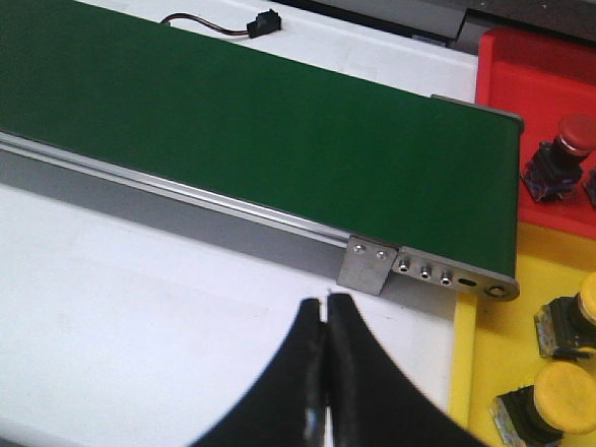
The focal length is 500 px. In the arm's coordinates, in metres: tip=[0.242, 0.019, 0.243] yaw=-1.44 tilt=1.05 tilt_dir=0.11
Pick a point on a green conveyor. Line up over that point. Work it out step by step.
Green conveyor: pixel (265, 138)
Where the gripper would land: below the picture
Gap right in the picture ≈ -0.038 m
Gap up in the picture ≈ 0.219 m
Picture right, in the arm's axes = (cos(yaw), sin(yaw)) = (cos(-1.44), sin(-1.44)) = (0.130, -0.991)
Picture up, in the arm's axes = (-sin(yaw), cos(yaw)) = (0.991, 0.130)
Move = gap right * picture right + gap up * picture up = -0.038 * (0.130, -0.991) + 0.219 * (0.991, 0.130) = (0.212, 0.066) m
New position = tip + move = (0.242, 0.019) + (0.212, 0.066) = (0.454, 0.085) m
Distance to move = sqrt(0.212^2 + 0.066^2) = 0.222 m
Already lined up (within 0.02 m)? 0.222 >= 0.02, so no
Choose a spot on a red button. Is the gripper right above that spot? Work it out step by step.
Red button: pixel (583, 133)
Where the gripper would land: below the picture
Gap right in the picture ≈ 0.208 m
Gap up in the picture ≈ 0.234 m
Picture right, in the arm's axes = (cos(yaw), sin(yaw)) = (cos(-1.44), sin(-1.44)) = (0.130, -0.991)
Picture up, in the arm's axes = (-sin(yaw), cos(yaw)) = (0.991, 0.130)
Move = gap right * picture right + gap up * picture up = 0.208 * (0.130, -0.991) + 0.234 * (0.991, 0.130) = (0.259, -0.176) m
New position = tip + move = (0.242, 0.019) + (0.259, -0.176) = (0.501, -0.157) m
Distance to move = sqrt(0.259^2 + (-0.176)^2) = 0.313 m
Lined up (within 0.02 m)? 0.313 >= 0.02, so no
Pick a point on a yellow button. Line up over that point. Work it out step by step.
Yellow button: pixel (567, 397)
Where the gripper would land: below the picture
Gap right in the picture ≈ 0.136 m
Gap up in the picture ≈ 0.038 m
Picture right, in the arm's axes = (cos(yaw), sin(yaw)) = (cos(-1.44), sin(-1.44)) = (0.130, -0.991)
Picture up, in the arm's axes = (-sin(yaw), cos(yaw)) = (0.991, 0.130)
Move = gap right * picture right + gap up * picture up = 0.136 * (0.130, -0.991) + 0.038 * (0.991, 0.130) = (0.055, -0.130) m
New position = tip + move = (0.242, 0.019) + (0.055, -0.130) = (0.297, -0.111) m
Distance to move = sqrt(0.055^2 + (-0.130)^2) = 0.141 m
Already lined up (within 0.02 m)? 0.141 >= 0.02, so no
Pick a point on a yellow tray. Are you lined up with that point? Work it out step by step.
Yellow tray: pixel (555, 260)
Where the gripper would land: below the picture
Gap right in the picture ≈ 0.195 m
Gap up in the picture ≈ 0.166 m
Picture right, in the arm's axes = (cos(yaw), sin(yaw)) = (cos(-1.44), sin(-1.44)) = (0.130, -0.991)
Picture up, in the arm's axes = (-sin(yaw), cos(yaw)) = (0.991, 0.130)
Move = gap right * picture right + gap up * picture up = 0.195 * (0.130, -0.991) + 0.166 * (0.991, 0.130) = (0.190, -0.172) m
New position = tip + move = (0.242, 0.019) + (0.190, -0.172) = (0.432, -0.153) m
Distance to move = sqrt(0.190^2 + (-0.172)^2) = 0.256 m
Lined up (within 0.02 m)? 0.256 >= 0.02, so no
